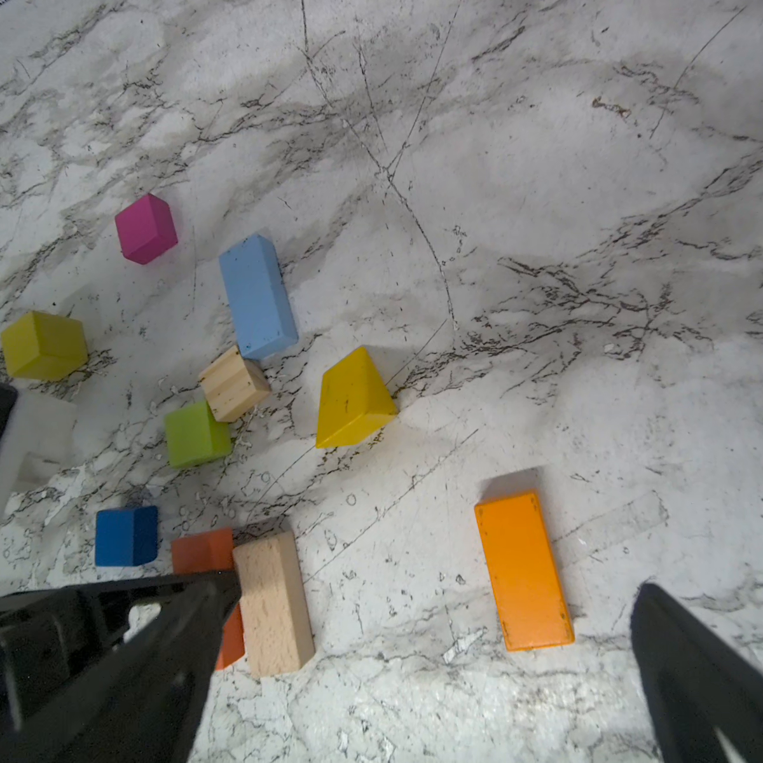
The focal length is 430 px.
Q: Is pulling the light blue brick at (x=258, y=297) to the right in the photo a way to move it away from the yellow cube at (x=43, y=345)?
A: yes
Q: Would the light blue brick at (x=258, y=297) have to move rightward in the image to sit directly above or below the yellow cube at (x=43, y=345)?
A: no
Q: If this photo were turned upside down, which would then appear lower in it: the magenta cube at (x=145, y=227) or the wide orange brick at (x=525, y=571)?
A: the magenta cube
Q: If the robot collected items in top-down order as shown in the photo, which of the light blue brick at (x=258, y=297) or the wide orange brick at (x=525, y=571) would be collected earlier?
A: the light blue brick
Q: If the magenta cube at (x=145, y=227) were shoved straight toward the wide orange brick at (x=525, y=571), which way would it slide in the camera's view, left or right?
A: right
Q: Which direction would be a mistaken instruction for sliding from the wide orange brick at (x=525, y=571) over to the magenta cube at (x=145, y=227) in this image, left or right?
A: right
